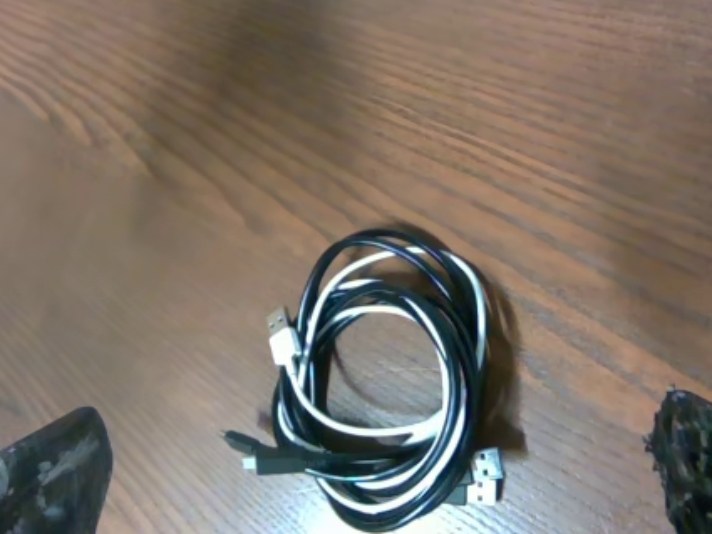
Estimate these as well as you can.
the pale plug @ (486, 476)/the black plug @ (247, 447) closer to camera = The pale plug.
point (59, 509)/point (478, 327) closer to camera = Point (59, 509).
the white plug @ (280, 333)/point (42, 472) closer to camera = Point (42, 472).
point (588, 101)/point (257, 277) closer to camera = Point (588, 101).
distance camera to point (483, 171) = 0.26 m.
